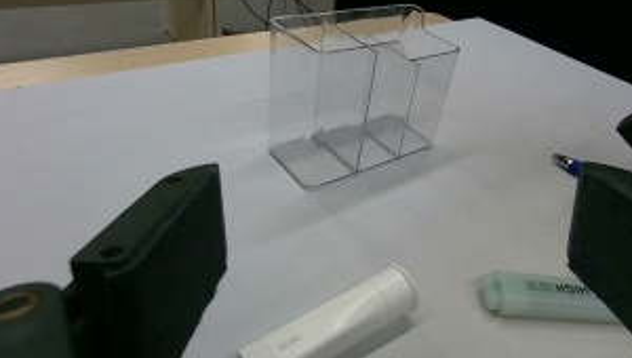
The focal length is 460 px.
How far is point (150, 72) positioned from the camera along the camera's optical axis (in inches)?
17.07

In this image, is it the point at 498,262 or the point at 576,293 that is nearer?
the point at 576,293

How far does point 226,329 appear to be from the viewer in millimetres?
229

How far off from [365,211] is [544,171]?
0.17 metres

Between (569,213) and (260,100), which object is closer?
(569,213)

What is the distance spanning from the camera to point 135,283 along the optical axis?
6.7cm

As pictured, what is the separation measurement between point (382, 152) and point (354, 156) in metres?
0.03

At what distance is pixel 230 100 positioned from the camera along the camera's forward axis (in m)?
0.41

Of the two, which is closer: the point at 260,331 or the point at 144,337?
the point at 144,337

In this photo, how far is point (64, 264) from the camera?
253 millimetres

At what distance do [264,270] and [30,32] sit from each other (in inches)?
86.98

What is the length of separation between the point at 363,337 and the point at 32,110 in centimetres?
30.5

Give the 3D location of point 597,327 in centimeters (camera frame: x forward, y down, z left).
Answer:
(24.2, 8.3, -15.6)

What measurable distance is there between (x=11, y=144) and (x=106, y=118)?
62 mm

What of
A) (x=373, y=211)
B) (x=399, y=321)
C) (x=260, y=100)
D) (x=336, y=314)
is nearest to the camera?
(x=336, y=314)

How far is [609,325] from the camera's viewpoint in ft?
0.80

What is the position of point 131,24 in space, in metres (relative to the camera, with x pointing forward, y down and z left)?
(2.179, -0.723, 0.849)

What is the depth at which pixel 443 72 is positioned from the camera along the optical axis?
0.32 metres

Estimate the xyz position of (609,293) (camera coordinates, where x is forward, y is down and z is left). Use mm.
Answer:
(82, 22, -55)

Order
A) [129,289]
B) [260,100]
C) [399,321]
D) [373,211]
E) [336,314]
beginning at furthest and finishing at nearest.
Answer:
[260,100]
[373,211]
[399,321]
[336,314]
[129,289]

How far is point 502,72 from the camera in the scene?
1.694 feet

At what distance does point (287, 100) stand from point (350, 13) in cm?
8.4

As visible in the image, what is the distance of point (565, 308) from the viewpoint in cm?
23.8
